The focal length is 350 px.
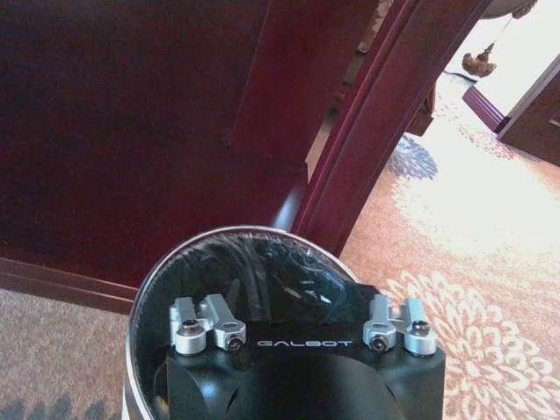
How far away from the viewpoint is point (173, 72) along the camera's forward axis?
692 mm

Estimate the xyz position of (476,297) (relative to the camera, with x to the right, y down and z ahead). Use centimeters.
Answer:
(45.5, 20.3, 79.5)

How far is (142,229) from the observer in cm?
55.0

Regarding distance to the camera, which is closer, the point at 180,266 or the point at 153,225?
the point at 180,266

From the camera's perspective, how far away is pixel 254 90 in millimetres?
711

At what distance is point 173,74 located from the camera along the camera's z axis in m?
0.693

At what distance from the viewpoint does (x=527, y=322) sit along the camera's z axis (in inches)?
31.05

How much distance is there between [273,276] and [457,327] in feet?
1.741

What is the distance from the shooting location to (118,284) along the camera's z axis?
0.474 m

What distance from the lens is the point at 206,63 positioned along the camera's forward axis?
68.1 centimetres

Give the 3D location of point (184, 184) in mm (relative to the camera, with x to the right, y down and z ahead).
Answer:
(-182, -49, 653)

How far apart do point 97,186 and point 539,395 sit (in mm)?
895

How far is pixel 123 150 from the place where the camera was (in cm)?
66.3

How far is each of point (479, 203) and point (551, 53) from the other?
978 millimetres

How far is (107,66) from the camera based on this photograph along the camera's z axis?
0.682 meters

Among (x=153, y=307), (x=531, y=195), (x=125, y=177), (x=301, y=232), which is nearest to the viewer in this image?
(x=153, y=307)

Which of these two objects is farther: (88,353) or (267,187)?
(267,187)

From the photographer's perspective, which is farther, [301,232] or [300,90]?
[300,90]

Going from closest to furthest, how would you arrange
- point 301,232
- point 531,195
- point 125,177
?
point 301,232, point 125,177, point 531,195

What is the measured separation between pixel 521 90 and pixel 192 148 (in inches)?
66.72

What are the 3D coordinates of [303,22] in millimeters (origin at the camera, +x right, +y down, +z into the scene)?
(44, -345, 631)

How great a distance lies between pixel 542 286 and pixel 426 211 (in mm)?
350

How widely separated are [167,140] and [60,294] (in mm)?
368
